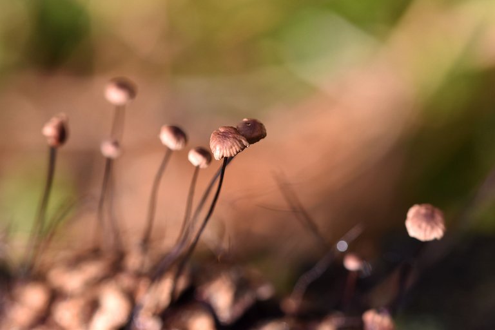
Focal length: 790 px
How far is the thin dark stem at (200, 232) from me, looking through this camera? ~0.145 m
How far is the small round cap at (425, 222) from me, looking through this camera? ~0.136 m
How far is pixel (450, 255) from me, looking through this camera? ~0.185 m
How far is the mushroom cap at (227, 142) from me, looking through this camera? ~0.128 m
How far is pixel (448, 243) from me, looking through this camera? ~0.184 m
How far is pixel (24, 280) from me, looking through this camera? ~0.168 m
